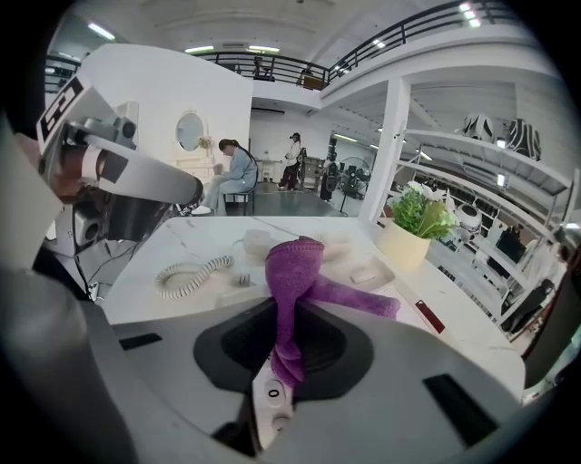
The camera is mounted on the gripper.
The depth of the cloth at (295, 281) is 10.3 centimetres.
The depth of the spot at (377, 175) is 167.5 centimetres.
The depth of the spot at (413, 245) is 23.8 centimetres.
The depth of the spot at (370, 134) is 391.3 centimetres.
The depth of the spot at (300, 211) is 278.4 centimetres.
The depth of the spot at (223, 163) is 188.3 centimetres.
